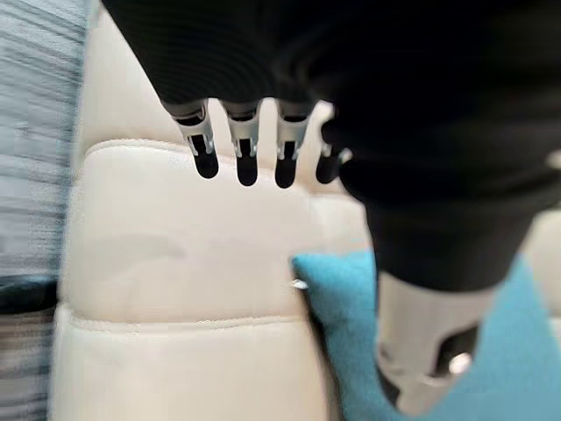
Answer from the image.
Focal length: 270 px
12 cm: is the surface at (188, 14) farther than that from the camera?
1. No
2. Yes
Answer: 1.
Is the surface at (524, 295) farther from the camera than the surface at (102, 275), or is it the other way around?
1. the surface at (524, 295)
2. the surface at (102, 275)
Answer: 1.
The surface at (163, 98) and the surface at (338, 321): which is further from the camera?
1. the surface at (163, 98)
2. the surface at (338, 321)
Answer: 2.
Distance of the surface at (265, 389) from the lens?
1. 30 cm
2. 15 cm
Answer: 1.
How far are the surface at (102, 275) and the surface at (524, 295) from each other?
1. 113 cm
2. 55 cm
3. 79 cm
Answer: 2.
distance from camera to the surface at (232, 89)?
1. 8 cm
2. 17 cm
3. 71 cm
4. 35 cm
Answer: 1.
